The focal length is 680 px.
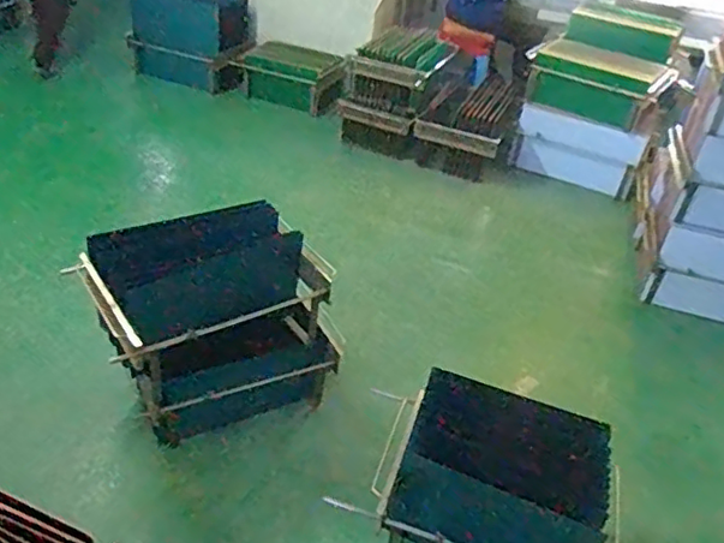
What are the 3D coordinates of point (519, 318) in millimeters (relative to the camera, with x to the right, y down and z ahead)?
(608, 184, 2684)

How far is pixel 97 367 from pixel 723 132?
87.50 inches

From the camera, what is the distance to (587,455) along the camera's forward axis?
1653 millimetres

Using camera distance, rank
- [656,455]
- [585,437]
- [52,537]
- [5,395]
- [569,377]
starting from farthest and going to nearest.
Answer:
[569,377] → [656,455] → [5,395] → [585,437] → [52,537]

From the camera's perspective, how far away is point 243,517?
1.785 m

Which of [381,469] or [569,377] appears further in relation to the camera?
[569,377]

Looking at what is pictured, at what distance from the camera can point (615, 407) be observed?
7.808ft

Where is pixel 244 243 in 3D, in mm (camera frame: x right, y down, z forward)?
(-323, -77, 1847)

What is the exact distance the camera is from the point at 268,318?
186.9 centimetres

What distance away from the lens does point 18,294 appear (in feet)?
7.558

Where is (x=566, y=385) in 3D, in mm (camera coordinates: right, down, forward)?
(707, 394, 2415)

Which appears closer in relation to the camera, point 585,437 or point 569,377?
point 585,437

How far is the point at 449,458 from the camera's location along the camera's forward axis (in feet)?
5.703

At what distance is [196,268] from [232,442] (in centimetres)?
52.8

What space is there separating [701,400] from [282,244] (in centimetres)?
169.3

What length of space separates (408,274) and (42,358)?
141.5 centimetres

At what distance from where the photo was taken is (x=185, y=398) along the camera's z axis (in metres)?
1.848

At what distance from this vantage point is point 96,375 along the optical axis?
6.705 feet

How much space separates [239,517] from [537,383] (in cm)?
109.7

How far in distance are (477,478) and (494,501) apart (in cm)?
6.5

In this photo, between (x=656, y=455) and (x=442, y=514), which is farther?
(x=656, y=455)

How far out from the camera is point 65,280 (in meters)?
2.311

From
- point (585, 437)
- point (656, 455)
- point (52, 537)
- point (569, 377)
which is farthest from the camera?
point (569, 377)
